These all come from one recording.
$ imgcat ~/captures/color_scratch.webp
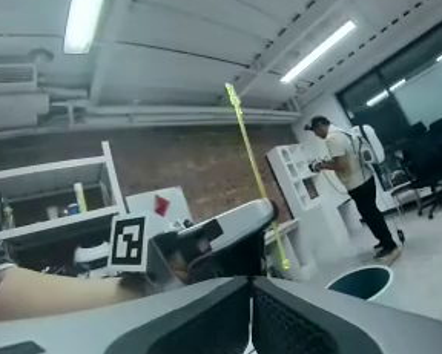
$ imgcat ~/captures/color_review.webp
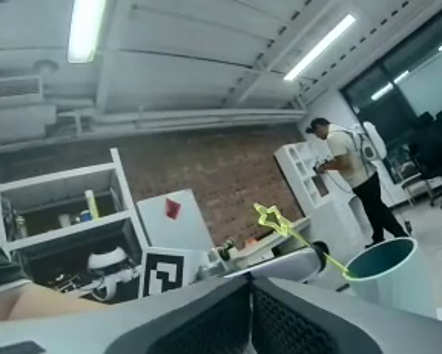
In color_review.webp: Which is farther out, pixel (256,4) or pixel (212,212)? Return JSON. {"result": "pixel (212,212)"}
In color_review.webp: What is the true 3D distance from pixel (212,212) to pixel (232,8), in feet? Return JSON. {"result_ft": 7.9}
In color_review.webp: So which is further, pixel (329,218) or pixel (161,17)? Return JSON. {"result": "pixel (329,218)"}
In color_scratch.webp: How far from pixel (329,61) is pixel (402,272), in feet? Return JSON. {"result_ft": 11.8}
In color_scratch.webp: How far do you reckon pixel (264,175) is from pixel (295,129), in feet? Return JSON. {"result_ft": 5.8}
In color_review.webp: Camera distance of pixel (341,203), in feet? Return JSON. {"result_ft": 10.7}
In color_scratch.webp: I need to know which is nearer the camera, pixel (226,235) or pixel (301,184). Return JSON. {"result": "pixel (226,235)"}
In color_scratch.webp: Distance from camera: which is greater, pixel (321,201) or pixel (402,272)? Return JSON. {"result": "pixel (321,201)"}
